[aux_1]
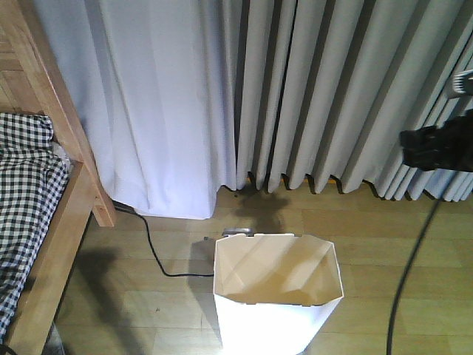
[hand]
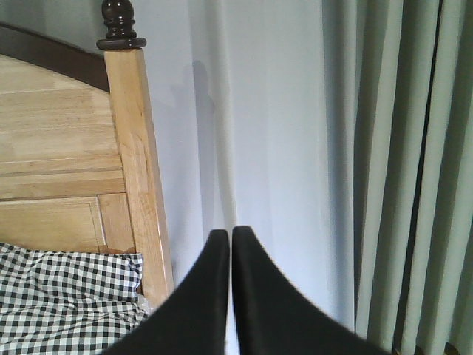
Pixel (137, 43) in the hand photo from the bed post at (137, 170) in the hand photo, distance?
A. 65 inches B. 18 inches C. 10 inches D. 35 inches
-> C
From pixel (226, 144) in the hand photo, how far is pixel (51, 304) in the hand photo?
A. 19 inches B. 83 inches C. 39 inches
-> A
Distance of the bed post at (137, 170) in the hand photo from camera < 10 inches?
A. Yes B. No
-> B
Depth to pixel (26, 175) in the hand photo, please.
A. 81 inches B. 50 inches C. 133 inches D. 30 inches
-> D
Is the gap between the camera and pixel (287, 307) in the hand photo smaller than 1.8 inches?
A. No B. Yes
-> A
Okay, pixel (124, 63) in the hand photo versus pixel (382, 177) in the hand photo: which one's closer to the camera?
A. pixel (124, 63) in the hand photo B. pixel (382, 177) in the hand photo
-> A
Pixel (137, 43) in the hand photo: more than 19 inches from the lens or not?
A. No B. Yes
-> B
